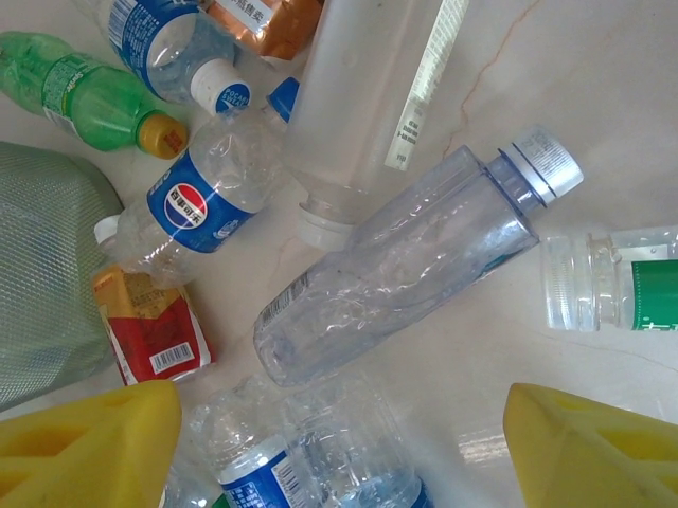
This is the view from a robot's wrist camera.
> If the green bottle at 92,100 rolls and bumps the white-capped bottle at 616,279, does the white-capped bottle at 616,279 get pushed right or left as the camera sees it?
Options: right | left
right
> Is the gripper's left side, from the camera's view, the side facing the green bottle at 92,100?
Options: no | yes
yes
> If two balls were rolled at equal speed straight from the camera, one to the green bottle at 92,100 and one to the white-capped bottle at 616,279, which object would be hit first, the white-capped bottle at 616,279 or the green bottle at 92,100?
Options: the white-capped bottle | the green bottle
the white-capped bottle
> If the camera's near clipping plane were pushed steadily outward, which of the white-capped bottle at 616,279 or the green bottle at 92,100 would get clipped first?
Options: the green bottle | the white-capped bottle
the white-capped bottle
